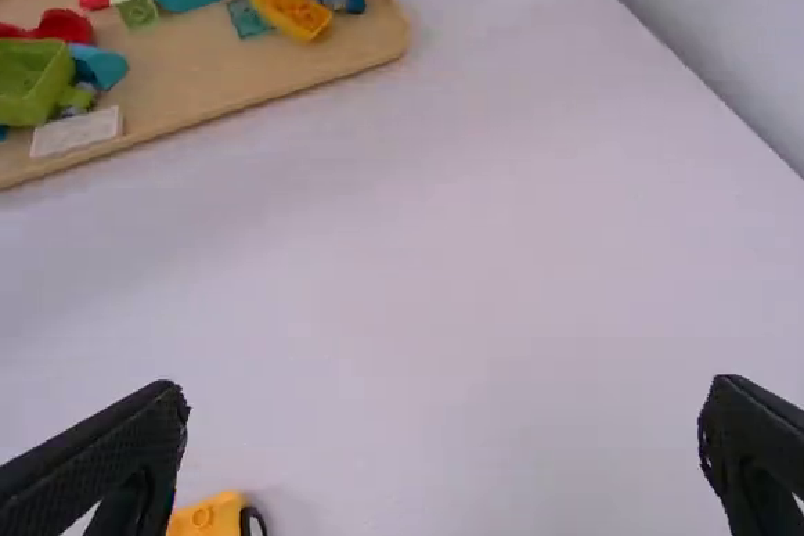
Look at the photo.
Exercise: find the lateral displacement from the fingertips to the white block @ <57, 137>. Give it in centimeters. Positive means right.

-29.9

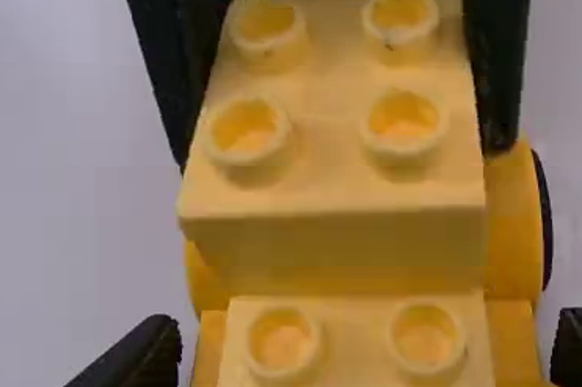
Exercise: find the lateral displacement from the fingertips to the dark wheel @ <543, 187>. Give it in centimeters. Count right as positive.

2.9

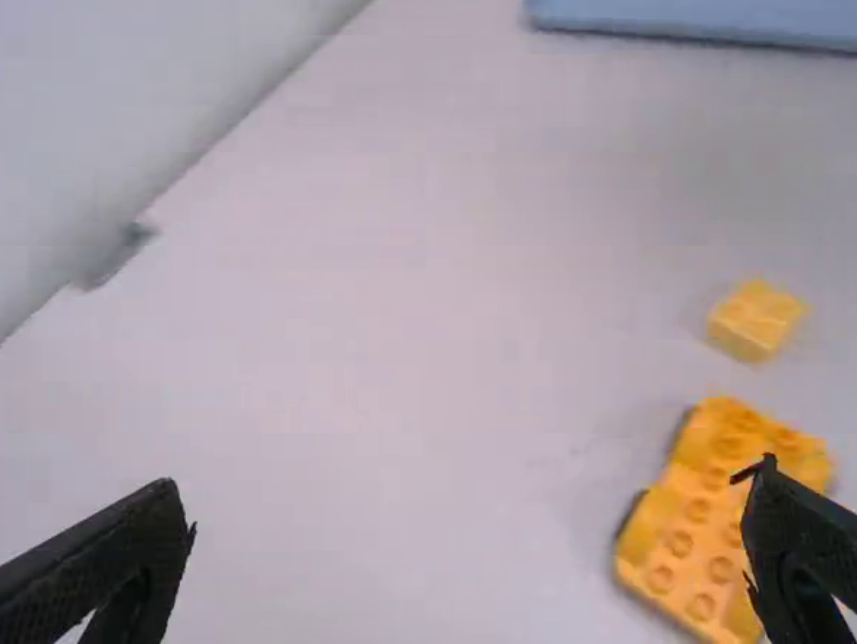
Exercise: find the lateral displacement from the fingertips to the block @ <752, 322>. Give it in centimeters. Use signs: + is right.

14.3

